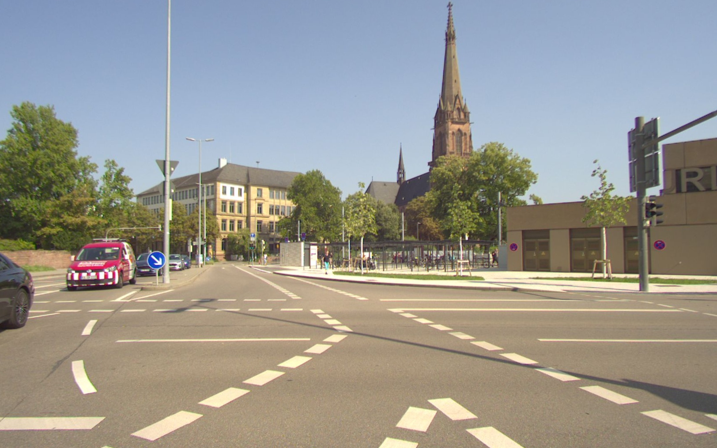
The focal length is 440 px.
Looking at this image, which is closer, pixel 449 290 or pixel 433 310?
pixel 433 310

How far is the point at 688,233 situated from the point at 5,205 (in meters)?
87.1

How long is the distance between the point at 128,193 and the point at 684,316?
2709 inches

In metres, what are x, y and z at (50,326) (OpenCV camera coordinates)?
(-5.63, 1.83, 7.67)

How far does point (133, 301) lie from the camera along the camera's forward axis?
11.4 metres

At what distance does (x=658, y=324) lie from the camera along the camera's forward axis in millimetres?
8458

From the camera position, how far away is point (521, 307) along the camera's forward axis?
35.2ft

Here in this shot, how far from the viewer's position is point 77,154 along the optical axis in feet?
195

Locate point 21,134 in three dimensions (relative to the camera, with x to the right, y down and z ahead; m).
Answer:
(-49.33, -12.66, 61.67)

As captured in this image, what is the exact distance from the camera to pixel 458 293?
1438 centimetres

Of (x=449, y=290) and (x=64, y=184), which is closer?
(x=449, y=290)

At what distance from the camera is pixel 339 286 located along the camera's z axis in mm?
18371

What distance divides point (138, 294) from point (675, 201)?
28670 mm

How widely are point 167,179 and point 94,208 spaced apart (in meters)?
56.0

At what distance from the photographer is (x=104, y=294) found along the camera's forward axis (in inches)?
534

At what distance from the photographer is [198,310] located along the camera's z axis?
9.84m

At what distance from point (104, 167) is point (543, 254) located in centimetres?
5983

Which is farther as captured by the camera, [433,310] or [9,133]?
[9,133]

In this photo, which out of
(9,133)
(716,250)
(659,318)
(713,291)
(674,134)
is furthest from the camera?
(9,133)

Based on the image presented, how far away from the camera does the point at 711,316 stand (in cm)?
962

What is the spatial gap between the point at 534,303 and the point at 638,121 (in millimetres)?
9692

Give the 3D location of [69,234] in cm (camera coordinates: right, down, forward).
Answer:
(-3850, 133, 5639)

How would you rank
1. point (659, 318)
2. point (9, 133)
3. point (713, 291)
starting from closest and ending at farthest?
point (659, 318), point (713, 291), point (9, 133)
